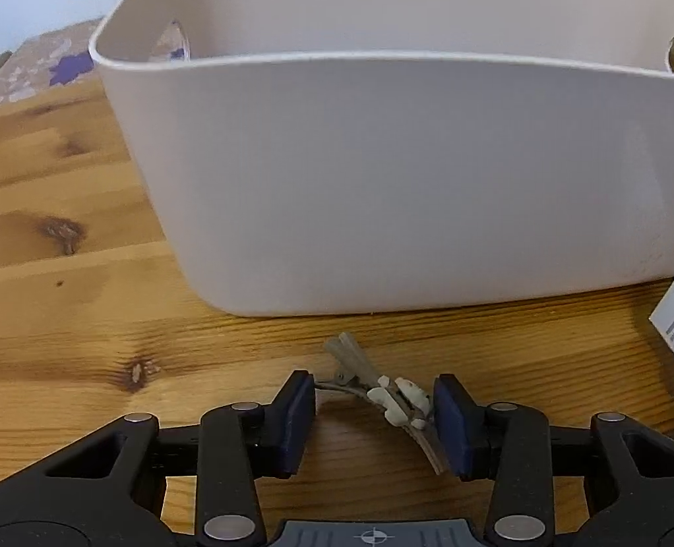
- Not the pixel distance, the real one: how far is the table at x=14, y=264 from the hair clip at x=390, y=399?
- 21.2 cm
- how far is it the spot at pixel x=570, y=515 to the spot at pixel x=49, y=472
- 14.8 cm
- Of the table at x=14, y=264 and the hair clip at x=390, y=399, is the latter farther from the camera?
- no
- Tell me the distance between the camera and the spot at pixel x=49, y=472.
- 7.4 cm
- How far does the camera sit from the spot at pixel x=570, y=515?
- 13.3 cm
